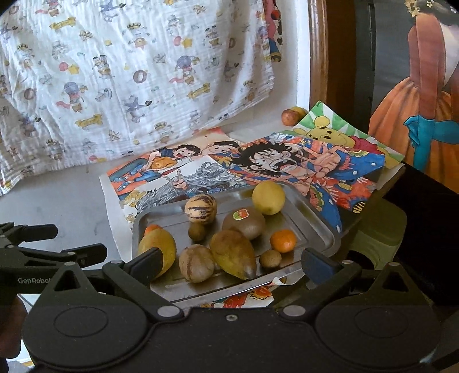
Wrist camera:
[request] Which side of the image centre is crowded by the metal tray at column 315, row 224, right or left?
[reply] right
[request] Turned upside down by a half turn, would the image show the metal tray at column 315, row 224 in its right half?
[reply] no
